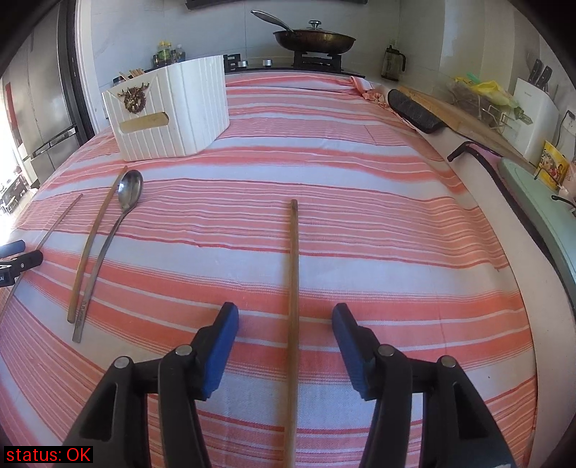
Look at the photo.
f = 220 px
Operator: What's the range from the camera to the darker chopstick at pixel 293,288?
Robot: 0.133 meters
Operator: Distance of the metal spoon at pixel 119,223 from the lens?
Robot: 0.169 meters
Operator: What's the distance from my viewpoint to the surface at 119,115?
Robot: 0.194 meters
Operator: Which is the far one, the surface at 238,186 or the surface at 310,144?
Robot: the surface at 310,144
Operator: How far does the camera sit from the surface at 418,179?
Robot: 0.207 meters
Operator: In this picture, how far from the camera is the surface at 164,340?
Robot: 0.109 meters
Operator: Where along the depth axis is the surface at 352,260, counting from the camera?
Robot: 0.146 meters
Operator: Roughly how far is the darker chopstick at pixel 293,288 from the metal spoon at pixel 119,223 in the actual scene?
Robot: 0.175 meters
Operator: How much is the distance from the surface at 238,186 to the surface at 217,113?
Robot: 0.149 meters
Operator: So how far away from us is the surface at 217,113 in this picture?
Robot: 0.257 meters
